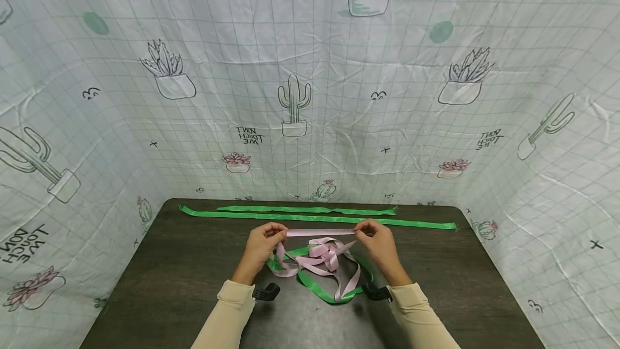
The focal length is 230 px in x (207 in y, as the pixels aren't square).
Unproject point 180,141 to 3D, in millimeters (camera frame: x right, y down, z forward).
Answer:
(-306, -93, 599)

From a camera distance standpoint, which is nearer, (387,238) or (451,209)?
(387,238)

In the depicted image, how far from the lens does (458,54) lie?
437 mm

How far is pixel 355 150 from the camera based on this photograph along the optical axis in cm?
60.3

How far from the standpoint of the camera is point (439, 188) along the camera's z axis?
0.703 meters

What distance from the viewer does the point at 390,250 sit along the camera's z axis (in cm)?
47.1

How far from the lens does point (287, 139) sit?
582 millimetres

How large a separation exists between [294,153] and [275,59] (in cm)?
25.5

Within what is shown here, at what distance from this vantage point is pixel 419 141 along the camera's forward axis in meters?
0.589

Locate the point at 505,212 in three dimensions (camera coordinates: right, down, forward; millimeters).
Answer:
(500, 104, 568)

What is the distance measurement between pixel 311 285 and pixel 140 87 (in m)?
0.630

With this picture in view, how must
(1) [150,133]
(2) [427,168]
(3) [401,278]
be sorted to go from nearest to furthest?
(3) [401,278] → (1) [150,133] → (2) [427,168]

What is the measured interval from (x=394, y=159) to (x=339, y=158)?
0.152m

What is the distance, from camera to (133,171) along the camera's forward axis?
614 millimetres

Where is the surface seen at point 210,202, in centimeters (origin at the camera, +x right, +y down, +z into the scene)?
(-30.0, 10.5, 78.3)

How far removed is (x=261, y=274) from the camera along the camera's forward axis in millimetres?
599

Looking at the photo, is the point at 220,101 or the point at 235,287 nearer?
the point at 235,287

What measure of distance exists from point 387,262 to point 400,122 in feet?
1.127

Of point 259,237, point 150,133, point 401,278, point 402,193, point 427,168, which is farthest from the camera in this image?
point 402,193

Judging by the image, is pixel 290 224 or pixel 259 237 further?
pixel 290 224

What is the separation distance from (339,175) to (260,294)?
39.1 centimetres

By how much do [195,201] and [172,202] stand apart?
0.246 ft

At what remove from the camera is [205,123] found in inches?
22.00
